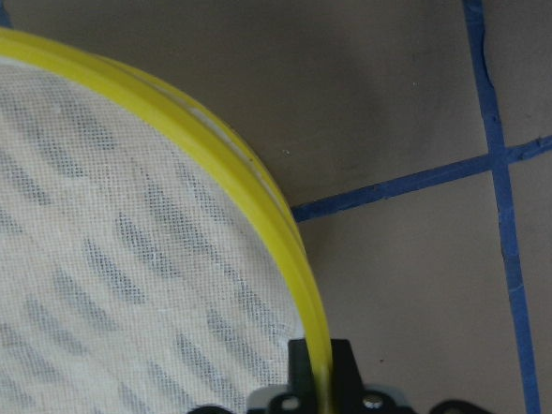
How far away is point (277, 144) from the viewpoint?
24.4 cm

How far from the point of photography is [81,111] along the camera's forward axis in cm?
16.3

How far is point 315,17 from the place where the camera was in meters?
0.23

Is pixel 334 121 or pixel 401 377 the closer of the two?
pixel 334 121

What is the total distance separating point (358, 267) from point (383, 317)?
0.124 ft

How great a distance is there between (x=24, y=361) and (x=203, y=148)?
0.13 meters

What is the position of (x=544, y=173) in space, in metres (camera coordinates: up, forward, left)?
(0.020, 0.252, -0.157)

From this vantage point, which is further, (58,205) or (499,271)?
(499,271)

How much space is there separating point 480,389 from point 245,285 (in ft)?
0.67

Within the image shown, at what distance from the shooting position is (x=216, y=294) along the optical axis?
0.18 m

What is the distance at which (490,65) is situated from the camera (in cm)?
23.8

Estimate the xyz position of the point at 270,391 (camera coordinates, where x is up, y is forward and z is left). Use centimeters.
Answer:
(-5.2, 12.4, 0.2)

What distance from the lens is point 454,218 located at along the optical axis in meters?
0.26

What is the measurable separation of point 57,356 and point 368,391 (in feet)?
0.46

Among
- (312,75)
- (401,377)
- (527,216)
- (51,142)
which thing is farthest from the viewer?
(401,377)

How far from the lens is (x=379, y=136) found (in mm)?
245

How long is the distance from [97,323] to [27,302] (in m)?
0.03

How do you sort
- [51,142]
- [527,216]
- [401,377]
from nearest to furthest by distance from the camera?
[51,142], [527,216], [401,377]

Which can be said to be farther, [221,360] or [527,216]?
[527,216]

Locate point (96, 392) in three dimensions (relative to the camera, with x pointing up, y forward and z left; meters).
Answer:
(-0.080, 0.189, 0.077)

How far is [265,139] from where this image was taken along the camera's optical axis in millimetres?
243

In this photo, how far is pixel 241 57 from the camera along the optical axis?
23.4cm

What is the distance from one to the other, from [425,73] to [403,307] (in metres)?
0.14
